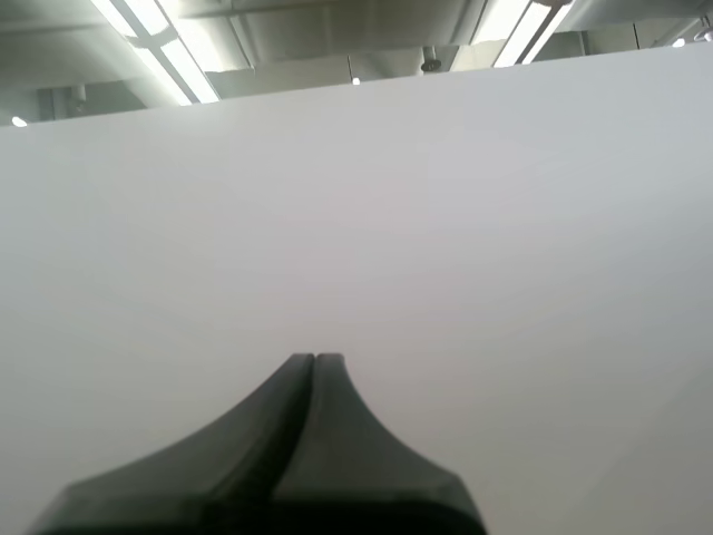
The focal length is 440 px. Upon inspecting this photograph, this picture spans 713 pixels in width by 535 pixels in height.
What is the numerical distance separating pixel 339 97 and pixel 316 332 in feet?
0.871

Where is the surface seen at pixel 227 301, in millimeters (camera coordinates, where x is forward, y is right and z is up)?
(476, -150, -39)

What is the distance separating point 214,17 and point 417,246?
2194 millimetres

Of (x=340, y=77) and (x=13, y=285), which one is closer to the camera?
(x=13, y=285)

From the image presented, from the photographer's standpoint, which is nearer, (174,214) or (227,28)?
(174,214)

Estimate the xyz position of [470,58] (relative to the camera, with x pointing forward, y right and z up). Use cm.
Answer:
(259.0, 63.9, 125.1)

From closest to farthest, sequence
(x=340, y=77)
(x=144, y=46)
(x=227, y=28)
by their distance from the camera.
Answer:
1. (x=144, y=46)
2. (x=227, y=28)
3. (x=340, y=77)

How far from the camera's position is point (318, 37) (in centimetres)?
237.8

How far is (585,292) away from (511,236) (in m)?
0.107

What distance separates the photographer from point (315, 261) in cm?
48.1

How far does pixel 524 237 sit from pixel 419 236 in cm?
12.0

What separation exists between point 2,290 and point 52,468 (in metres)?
0.204

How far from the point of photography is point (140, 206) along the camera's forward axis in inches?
18.80

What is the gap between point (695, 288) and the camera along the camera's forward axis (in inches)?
19.59

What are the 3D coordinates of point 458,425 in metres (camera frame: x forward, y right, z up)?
(0.485, 0.105, -0.178)

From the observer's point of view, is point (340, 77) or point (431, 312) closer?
point (431, 312)

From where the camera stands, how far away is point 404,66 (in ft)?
9.048

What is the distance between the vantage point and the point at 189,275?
1.559 feet

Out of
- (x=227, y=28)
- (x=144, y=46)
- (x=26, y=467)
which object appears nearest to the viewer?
(x=26, y=467)

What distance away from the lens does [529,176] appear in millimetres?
493

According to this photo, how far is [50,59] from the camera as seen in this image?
2.102m

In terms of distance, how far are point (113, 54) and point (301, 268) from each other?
2283 millimetres

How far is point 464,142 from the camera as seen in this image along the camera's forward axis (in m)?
0.492
